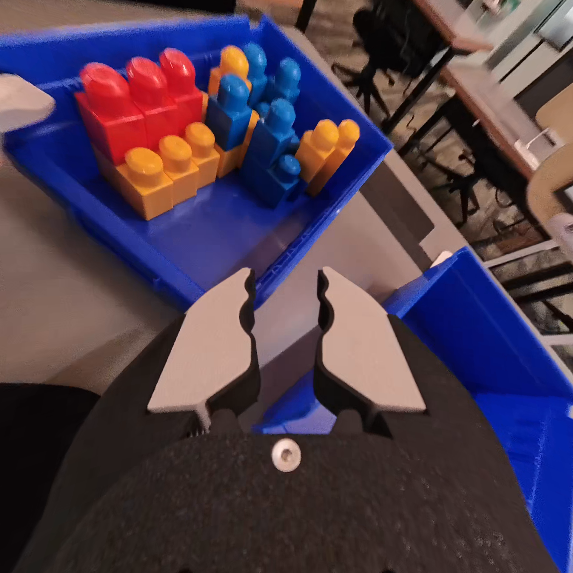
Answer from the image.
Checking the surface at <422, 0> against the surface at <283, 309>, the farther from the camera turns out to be the surface at <422, 0>.
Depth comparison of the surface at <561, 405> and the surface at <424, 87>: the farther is the surface at <424, 87>.
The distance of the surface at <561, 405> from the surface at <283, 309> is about 32.5 centimetres.
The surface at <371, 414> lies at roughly 6.3 centimetres from the camera.
